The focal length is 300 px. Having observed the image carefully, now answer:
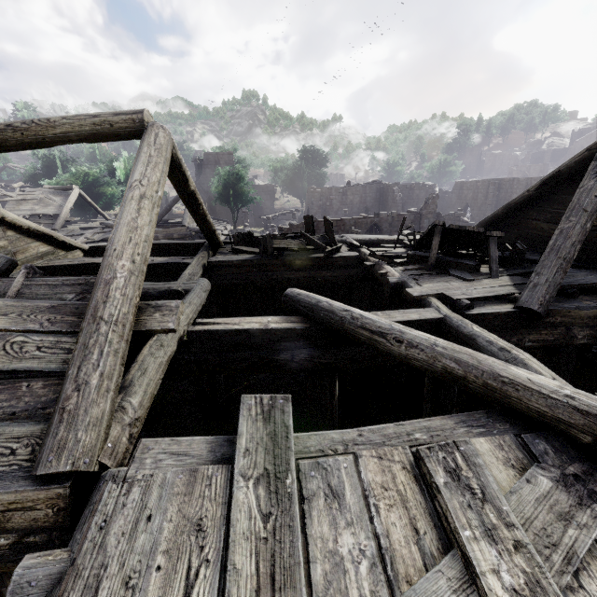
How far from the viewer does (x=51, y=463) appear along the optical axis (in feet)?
7.48

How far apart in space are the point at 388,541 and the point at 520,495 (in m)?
1.09

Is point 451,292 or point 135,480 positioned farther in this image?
point 451,292

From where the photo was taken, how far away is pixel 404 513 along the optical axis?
2.19 m

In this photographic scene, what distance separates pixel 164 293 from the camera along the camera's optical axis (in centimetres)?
627

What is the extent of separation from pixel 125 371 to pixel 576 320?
776 centimetres

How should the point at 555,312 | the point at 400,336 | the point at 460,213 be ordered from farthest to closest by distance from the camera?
the point at 460,213
the point at 555,312
the point at 400,336

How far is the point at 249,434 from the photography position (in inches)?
101

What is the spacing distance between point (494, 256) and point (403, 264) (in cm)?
196

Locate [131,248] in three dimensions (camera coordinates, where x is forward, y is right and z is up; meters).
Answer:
(3.56, -2.00, 0.60)

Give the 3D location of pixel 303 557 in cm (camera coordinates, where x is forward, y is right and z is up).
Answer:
(197, 3, -170)

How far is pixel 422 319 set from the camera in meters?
4.99

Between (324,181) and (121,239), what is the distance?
189ft

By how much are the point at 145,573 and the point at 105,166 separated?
1522 inches

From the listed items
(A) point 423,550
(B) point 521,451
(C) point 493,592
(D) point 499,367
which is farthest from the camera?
(D) point 499,367

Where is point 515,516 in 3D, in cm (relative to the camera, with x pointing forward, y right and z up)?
(207, 151, -151)

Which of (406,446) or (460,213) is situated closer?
(406,446)

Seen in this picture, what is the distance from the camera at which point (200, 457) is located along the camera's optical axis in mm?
2557

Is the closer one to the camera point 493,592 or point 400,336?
point 493,592

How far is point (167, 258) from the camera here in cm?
850

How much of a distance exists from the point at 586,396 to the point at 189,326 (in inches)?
186

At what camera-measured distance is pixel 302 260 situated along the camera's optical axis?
8.50 m

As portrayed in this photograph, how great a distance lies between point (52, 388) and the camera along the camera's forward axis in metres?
2.92
